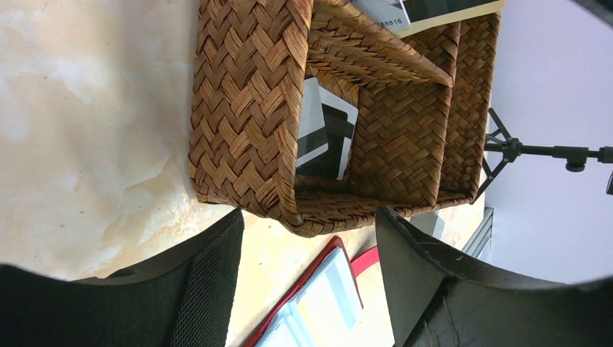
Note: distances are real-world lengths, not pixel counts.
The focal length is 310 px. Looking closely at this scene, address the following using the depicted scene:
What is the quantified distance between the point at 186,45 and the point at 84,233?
101 mm

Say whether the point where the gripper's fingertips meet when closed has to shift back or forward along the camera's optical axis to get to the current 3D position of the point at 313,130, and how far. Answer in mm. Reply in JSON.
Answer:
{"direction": "forward", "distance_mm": 73}

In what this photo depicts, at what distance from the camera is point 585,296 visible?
3.9 centimetres

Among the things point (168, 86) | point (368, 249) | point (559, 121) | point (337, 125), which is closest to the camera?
point (168, 86)

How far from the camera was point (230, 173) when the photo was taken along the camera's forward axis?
136 millimetres

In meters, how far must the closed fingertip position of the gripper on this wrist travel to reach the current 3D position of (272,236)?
0.08

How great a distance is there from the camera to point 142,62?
0.473ft

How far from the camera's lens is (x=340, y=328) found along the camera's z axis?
284 millimetres

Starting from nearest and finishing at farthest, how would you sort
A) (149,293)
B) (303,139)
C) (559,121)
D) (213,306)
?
(149,293) → (213,306) → (303,139) → (559,121)

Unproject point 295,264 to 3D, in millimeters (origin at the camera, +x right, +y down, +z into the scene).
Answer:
(-13, 70, 241)

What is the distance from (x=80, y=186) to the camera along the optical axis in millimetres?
132

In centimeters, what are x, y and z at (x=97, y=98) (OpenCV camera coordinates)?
(-9.2, -3.2, 13.3)

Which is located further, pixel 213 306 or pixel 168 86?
pixel 168 86

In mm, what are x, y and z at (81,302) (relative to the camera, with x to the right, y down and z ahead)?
(-33, 18, 44)

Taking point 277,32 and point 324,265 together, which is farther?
point 324,265

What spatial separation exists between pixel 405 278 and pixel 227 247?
6.4 centimetres

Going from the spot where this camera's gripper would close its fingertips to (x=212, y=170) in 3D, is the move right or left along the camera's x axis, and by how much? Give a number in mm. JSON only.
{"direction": "left", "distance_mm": 47}

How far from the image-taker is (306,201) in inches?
8.02

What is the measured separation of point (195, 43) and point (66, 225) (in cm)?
10.4

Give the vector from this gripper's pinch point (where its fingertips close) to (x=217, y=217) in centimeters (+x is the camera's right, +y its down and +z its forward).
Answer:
(-5.5, 0.7, 3.5)

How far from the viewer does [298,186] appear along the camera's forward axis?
0.753ft

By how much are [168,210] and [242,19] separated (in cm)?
10.1

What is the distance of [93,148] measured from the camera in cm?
13.4

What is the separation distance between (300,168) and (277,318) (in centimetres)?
11.0

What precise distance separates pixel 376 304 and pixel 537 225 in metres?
0.54

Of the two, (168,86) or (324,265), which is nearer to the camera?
(168,86)

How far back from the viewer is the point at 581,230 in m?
0.63
